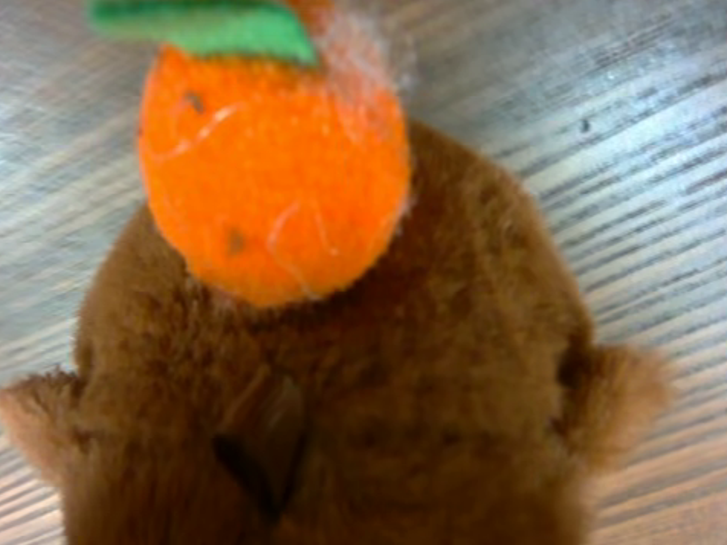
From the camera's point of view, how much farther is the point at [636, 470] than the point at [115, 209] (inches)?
2.6 inches
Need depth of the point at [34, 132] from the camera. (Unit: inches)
2.9 inches
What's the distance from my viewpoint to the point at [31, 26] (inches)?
2.6 inches
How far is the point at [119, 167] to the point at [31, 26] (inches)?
0.9 inches
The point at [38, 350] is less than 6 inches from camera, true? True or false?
True
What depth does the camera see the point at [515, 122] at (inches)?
3.3 inches
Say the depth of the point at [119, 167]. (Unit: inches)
3.1 inches
